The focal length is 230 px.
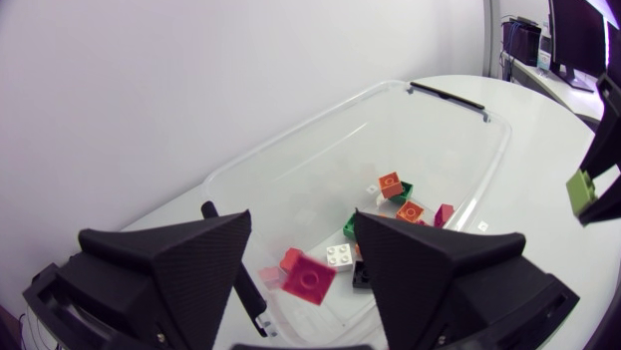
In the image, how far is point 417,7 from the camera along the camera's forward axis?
0.560 m

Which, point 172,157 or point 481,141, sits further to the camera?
point 172,157

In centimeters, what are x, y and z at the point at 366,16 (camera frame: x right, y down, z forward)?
(16.0, -43.2, 49.8)

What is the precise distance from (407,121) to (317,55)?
1.062ft

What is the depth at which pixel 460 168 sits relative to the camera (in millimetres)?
251

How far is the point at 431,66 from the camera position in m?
0.740

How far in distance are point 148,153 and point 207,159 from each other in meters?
0.145

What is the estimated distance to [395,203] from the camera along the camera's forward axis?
1.131 ft

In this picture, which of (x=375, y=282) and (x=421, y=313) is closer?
(x=421, y=313)

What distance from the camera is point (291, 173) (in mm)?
249

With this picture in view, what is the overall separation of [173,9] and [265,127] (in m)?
0.347

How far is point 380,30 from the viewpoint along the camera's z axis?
0.544 metres

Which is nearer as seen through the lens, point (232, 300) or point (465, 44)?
point (232, 300)

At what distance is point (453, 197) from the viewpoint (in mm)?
286

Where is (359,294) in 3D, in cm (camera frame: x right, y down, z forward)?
(6.3, 15.4, 25.7)

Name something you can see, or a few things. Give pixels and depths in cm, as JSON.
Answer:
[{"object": "black clip", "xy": [446, 96], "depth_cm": 22.0}, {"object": "pink brick", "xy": [309, 277], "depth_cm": 15.5}]

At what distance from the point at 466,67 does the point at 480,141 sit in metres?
1.081

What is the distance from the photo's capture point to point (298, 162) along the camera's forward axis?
0.249m
